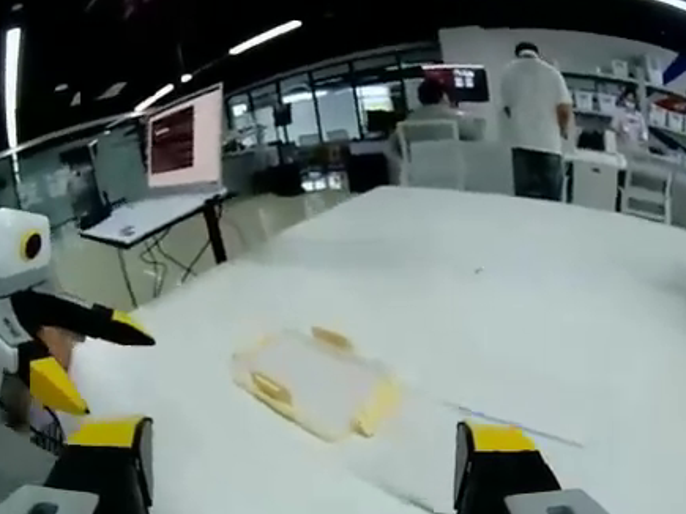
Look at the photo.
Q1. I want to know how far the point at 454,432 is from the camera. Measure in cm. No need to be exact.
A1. 26 cm

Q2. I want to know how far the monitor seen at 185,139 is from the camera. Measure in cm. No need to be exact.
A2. 71 cm

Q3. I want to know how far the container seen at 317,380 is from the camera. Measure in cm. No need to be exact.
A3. 34 cm

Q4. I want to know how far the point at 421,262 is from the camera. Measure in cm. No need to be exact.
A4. 59 cm

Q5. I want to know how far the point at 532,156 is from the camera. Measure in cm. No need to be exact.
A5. 209 cm

